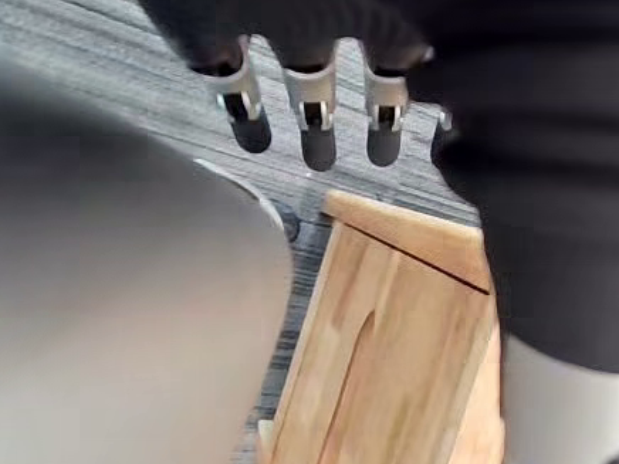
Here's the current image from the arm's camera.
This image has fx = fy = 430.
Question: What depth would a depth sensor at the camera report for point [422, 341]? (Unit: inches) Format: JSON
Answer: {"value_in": 11.4}

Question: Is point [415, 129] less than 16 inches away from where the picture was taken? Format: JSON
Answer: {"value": false}

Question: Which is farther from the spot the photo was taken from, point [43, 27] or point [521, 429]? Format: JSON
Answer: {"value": "point [43, 27]"}

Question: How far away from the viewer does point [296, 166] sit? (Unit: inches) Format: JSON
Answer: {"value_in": 23.2}

